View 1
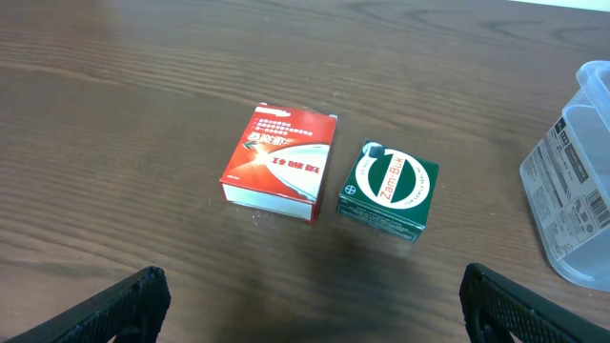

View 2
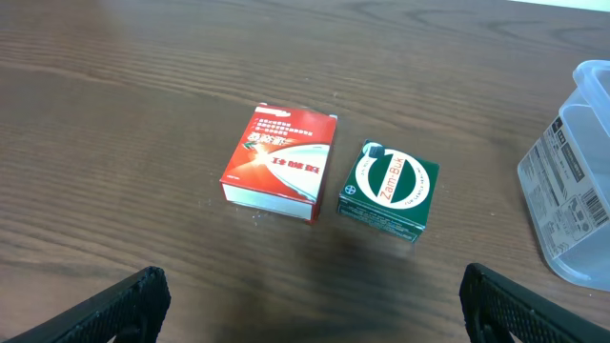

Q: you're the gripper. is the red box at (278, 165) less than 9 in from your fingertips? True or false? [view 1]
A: True.
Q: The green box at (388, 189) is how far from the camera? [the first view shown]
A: Around 8.9 in.
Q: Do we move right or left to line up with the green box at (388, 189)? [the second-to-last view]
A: Right, that's it.
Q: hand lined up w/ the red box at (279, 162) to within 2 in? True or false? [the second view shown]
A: True.
